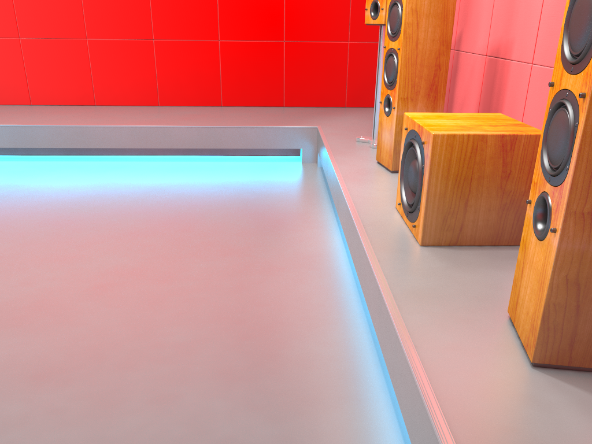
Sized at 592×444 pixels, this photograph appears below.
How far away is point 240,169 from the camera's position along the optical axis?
3322 mm

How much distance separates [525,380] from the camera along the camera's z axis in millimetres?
1023

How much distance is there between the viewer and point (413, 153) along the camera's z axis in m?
1.72

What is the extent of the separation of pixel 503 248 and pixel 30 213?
7.15ft

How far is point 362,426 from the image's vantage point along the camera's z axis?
4.07 feet

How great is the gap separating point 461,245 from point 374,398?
1.90 ft

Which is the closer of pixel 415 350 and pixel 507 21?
pixel 415 350

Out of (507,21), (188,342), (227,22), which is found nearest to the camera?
(188,342)

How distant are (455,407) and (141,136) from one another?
115 inches

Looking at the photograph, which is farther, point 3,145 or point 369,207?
point 3,145

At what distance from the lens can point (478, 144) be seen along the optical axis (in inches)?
59.2

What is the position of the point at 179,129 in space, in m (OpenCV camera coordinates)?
(-0.77, -0.61, 3.38)

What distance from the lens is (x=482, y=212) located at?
1.59 m

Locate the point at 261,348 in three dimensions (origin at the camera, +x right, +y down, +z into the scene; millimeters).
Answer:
(-104, 378, 1526)

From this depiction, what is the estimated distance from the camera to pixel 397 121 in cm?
230

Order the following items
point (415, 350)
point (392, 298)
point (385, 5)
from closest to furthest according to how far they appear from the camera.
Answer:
1. point (415, 350)
2. point (392, 298)
3. point (385, 5)

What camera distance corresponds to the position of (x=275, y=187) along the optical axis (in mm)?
2991

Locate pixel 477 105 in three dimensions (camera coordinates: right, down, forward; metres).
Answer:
(0.96, -0.62, 2.71)

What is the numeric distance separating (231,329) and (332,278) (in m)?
0.49

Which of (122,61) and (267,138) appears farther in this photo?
(122,61)

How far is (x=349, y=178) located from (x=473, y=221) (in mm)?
800

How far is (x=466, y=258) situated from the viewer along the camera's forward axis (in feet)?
5.06

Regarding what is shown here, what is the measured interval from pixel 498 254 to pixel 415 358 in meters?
0.64
